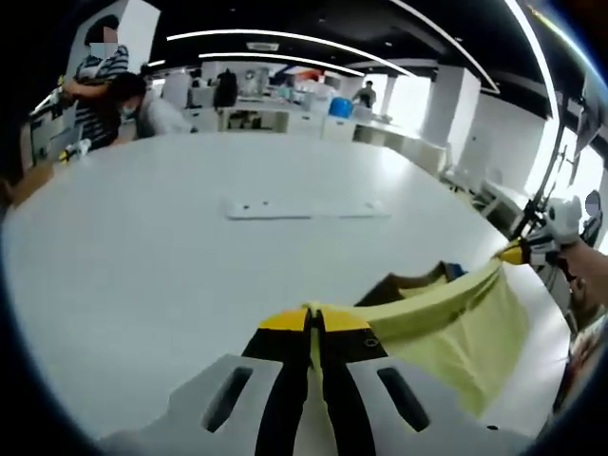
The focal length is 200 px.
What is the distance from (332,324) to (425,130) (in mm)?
4443

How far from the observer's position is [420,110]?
3759 mm

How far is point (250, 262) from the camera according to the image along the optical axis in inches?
8.70

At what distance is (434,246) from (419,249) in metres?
0.04

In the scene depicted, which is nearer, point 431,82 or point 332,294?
point 332,294

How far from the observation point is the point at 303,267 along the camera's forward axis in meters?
0.23

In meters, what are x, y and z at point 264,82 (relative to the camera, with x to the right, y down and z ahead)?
(-1.320, -3.943, 4.485)

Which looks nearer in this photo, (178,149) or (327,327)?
(327,327)

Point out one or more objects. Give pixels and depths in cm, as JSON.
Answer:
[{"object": "pale yellow cloth garment", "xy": [446, 319], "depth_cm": 17.6}, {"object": "round white table", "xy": [142, 256], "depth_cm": 18.4}]

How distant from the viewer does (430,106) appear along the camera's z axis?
3.05m

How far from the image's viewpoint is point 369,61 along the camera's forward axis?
4.37m

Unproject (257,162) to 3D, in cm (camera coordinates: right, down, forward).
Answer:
(-13.3, -15.1, 46.8)

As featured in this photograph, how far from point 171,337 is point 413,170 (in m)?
0.84

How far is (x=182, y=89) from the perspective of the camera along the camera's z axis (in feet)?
4.46

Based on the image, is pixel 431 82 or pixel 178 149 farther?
pixel 431 82

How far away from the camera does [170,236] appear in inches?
8.83

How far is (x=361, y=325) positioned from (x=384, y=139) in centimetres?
317.6

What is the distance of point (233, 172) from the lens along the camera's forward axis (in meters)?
0.41
